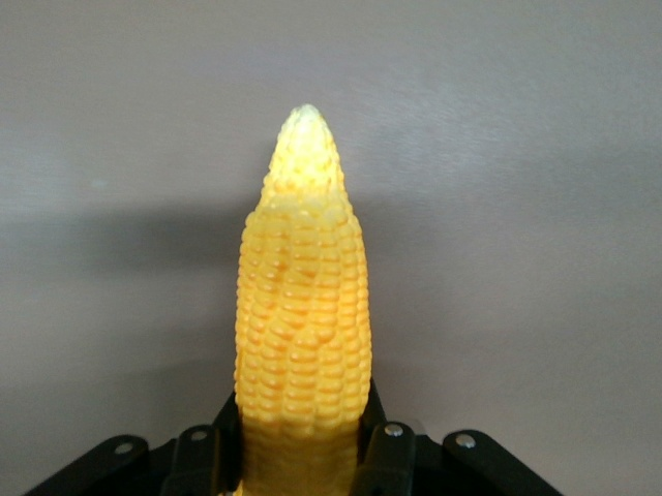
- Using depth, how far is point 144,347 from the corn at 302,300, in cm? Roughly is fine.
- The distance is about 10 centimetres.
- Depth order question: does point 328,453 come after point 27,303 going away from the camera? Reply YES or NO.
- NO
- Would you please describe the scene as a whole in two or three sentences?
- A yellow ear of corn occupies the centre of the view, with its pale, brightly lit tip pointing towards the top. Black gripper parts with visible metal fasteners extend from the lower left and lower right to either side of it. The background is a plain grey surface with soft, blurred shadows and no other distinct objects.
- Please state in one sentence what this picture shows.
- The picture shows a yellow ear of corn positioned between the black jaws of a gripper, against a plain grey background.
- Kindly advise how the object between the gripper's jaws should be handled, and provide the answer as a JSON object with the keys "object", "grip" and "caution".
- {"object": "ear of corn", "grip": "Hold it from both sides around its thicker body rather than by the tapered tip.", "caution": "Apply moderate, even pressure, as the bumpy, rounded surface may roll or be damaged if squeezed too hard."}
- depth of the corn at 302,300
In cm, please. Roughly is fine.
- Estimated at 12 centimetres.
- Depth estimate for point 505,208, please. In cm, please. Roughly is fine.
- About 17 centimetres.
